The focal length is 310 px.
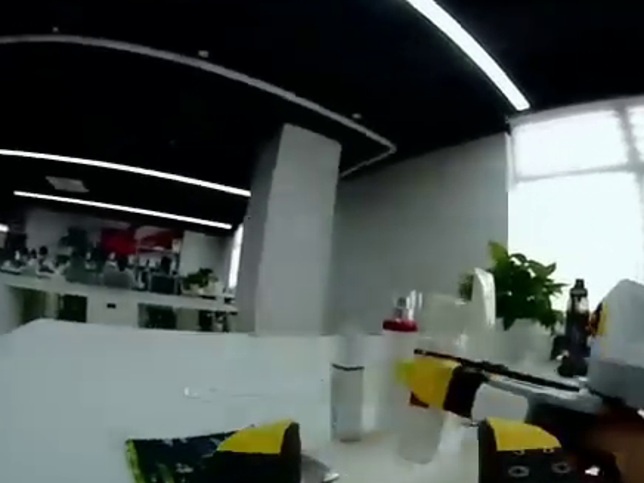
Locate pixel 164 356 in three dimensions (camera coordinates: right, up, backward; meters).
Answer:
(-0.322, -0.211, -0.535)

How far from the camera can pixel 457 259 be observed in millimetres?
2535

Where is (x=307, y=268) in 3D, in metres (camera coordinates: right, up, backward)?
(-0.133, -0.247, -2.941)

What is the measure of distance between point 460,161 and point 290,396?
284.5 centimetres

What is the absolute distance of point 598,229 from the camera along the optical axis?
1.550 meters

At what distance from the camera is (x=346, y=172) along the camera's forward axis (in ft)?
13.225

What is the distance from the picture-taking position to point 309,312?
2.899 metres

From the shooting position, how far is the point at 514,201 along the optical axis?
2178 mm

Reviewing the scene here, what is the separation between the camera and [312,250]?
299.0 cm

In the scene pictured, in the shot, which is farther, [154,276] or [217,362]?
[154,276]

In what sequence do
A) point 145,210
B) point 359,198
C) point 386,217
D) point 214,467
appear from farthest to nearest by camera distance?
point 145,210
point 359,198
point 386,217
point 214,467

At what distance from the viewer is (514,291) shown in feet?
2.557

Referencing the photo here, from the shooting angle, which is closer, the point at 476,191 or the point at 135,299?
the point at 135,299

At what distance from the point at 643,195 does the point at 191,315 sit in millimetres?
5096

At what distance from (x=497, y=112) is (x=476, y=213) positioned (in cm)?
102.9

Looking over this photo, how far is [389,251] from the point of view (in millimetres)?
3274

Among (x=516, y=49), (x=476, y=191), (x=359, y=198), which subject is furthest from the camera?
(x=359, y=198)

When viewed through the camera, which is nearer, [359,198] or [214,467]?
[214,467]

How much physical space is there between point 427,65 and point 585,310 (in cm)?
229.4

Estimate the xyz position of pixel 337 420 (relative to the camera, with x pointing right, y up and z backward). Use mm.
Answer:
(10, -181, -283)

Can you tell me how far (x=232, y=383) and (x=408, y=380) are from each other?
36.2 centimetres

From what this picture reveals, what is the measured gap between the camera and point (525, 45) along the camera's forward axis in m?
1.628

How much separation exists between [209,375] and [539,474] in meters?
0.506
